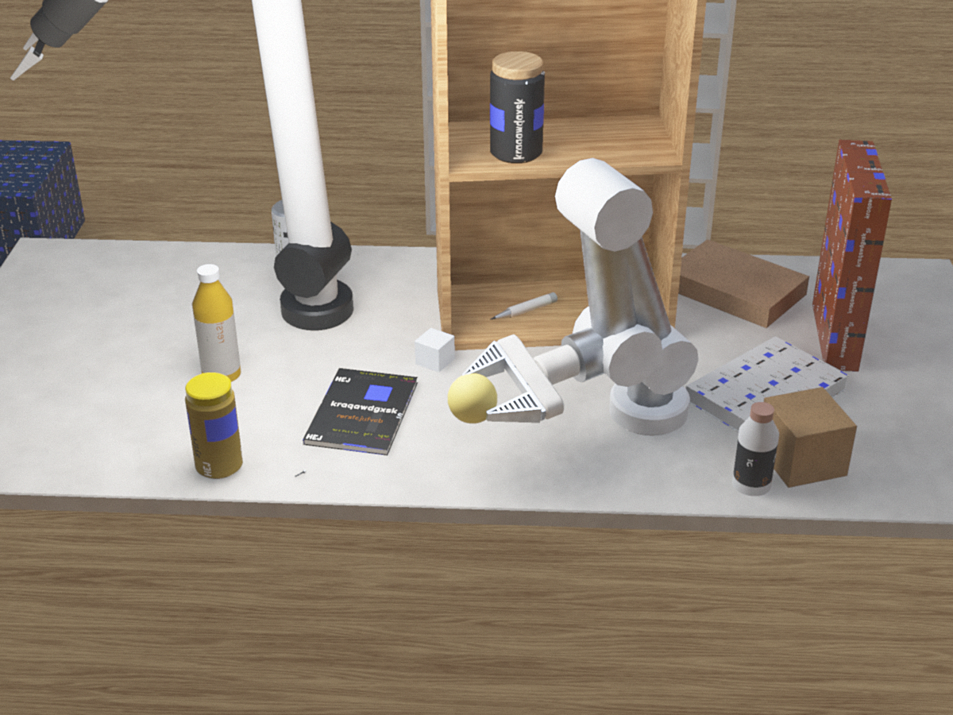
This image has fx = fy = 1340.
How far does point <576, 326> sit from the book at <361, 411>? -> 0.34 m
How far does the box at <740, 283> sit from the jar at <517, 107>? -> 0.53 m
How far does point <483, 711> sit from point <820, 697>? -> 0.64 m
